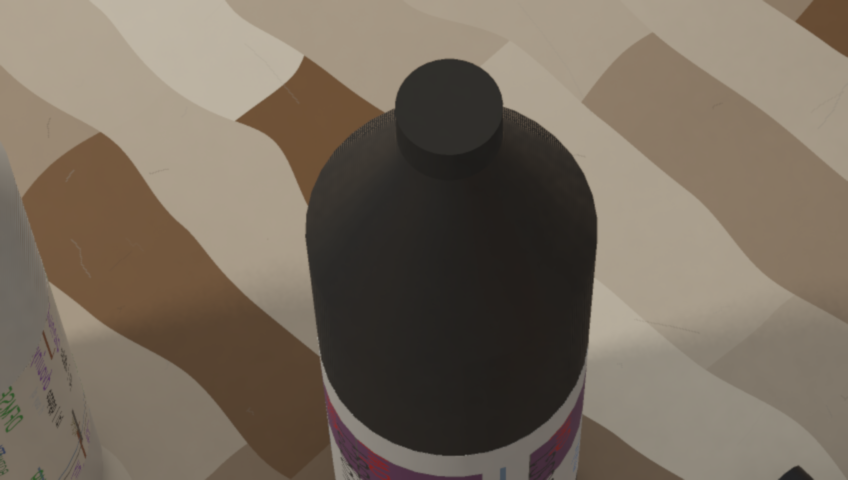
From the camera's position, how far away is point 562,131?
115.3 centimetres

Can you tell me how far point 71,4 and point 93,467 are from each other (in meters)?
0.21

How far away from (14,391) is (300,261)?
0.20 meters

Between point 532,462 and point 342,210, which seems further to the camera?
point 532,462

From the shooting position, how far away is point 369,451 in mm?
954

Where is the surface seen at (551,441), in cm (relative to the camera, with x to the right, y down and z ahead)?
(4.2, 6.6, 95.7)

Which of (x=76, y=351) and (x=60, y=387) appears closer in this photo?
(x=60, y=387)

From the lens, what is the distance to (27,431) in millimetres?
979

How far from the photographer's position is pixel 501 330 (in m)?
0.86

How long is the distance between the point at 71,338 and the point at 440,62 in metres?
0.35

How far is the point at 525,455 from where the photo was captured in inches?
37.34

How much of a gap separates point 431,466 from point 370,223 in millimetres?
125

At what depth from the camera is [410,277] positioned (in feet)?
2.77

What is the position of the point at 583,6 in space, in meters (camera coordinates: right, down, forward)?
(0.064, -0.094, 1.176)

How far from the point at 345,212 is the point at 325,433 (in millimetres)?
259

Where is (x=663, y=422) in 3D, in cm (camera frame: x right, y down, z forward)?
(9.0, 6.9, 110.0)

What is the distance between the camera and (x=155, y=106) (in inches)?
45.68

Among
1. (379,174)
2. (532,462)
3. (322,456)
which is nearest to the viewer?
(379,174)

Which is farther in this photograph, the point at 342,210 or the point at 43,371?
the point at 43,371

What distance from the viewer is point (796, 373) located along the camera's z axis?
110.8cm

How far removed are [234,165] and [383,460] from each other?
229 millimetres

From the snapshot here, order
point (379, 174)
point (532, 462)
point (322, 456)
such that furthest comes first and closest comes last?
point (322, 456), point (532, 462), point (379, 174)

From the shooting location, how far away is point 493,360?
2.833 feet
